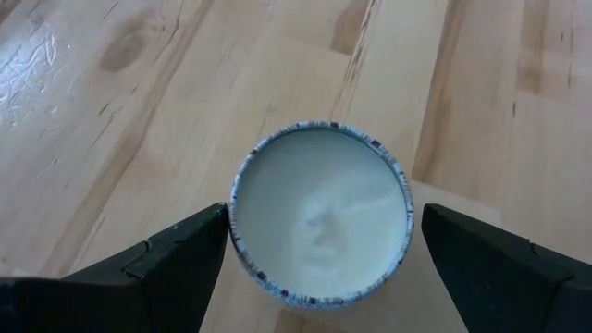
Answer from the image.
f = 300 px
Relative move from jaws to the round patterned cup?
Left by 0.003 meters, up by 0.005 meters, back by 0.003 meters.
